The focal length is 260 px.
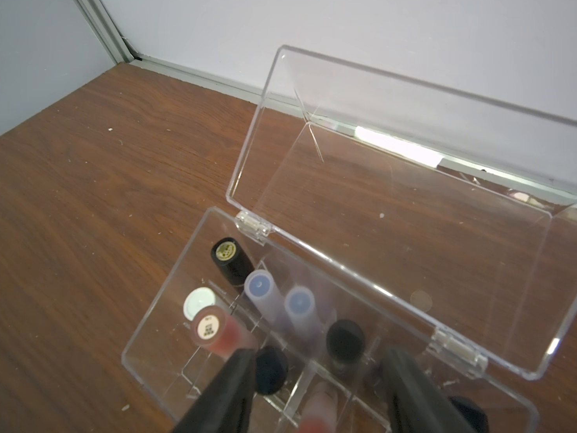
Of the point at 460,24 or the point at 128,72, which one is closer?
the point at 460,24

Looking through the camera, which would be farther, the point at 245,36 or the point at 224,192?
the point at 245,36

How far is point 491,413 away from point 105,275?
0.347 metres

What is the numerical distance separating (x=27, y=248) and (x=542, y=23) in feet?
1.745

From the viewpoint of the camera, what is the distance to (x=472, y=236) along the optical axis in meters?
0.246

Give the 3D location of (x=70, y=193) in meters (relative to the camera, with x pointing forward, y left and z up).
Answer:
(0.354, 0.276, 0.028)

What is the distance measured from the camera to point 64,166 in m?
0.386

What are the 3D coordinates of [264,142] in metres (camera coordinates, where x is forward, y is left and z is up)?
(0.368, 0.031, 0.096)

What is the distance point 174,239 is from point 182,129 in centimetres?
18.8

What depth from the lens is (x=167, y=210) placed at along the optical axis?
318 millimetres

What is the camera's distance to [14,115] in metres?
0.462

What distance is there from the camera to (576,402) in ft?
0.550

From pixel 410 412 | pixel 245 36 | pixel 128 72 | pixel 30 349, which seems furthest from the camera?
pixel 128 72

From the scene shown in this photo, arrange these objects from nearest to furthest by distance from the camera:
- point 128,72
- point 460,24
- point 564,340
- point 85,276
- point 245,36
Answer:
1. point 564,340
2. point 460,24
3. point 85,276
4. point 245,36
5. point 128,72

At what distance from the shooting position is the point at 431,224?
0.851ft

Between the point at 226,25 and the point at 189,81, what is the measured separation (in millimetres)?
144

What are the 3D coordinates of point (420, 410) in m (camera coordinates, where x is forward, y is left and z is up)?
(0.064, -0.033, -0.046)

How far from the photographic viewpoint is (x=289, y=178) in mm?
323

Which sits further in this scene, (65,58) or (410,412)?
(65,58)

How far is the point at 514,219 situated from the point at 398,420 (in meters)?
0.262

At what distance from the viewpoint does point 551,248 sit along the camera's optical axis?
22.8cm

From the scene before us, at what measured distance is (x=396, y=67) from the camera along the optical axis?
0.917ft

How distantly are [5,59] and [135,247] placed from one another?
0.396 m
